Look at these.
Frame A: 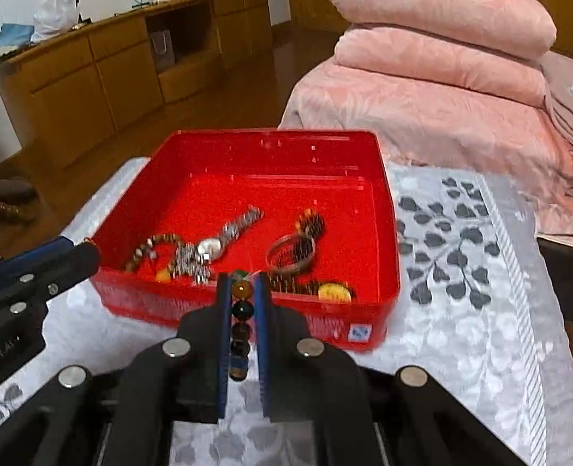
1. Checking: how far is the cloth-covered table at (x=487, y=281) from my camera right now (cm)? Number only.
27.9
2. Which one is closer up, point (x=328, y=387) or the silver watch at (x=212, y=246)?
point (x=328, y=387)
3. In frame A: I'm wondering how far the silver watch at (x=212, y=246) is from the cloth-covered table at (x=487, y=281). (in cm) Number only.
27.3
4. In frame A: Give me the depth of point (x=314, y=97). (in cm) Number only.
75.8
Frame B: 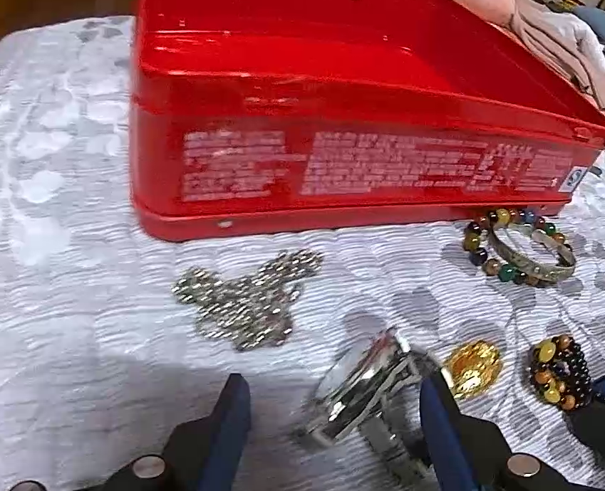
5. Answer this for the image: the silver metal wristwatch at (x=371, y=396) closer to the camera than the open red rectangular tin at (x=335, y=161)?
yes
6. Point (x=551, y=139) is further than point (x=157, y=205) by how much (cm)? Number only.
3.3
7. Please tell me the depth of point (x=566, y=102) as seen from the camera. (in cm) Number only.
23.1
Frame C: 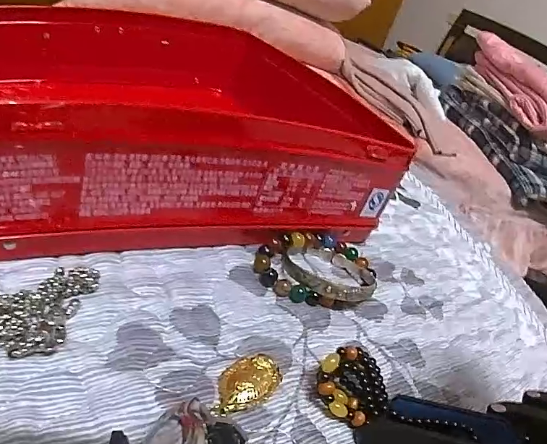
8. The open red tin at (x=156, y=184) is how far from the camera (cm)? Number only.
17.2
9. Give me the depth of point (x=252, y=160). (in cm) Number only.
19.1
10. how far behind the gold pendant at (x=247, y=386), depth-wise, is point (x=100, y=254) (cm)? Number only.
3.4
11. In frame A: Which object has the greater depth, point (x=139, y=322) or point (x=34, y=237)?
point (x=34, y=237)
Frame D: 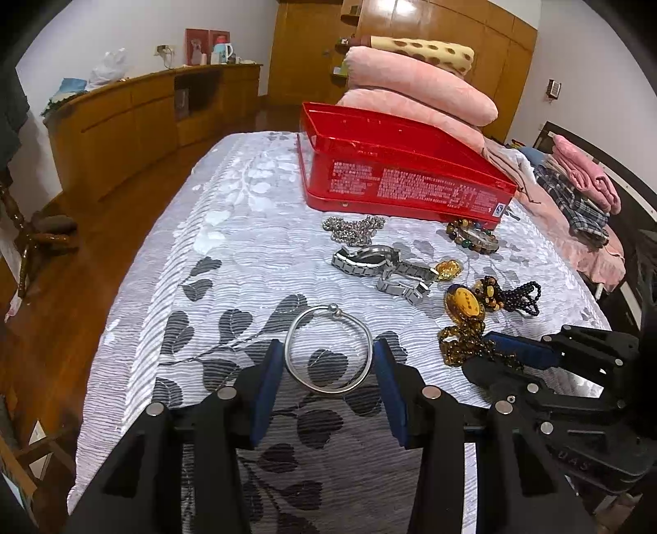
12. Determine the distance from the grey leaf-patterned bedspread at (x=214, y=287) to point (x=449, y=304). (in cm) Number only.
15.9
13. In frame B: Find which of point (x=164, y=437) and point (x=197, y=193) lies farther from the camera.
point (x=197, y=193)
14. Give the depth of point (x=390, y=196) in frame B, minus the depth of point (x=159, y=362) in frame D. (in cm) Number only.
7.5
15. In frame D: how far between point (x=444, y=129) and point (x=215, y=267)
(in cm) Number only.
102.8
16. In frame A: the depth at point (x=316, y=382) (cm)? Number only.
7.6
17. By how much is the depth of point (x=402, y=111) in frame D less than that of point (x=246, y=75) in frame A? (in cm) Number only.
140.0
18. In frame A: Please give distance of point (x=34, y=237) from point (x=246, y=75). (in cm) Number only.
176.3
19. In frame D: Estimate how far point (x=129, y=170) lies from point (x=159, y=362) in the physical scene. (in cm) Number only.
159.6
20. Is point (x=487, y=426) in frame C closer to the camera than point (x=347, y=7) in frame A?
yes
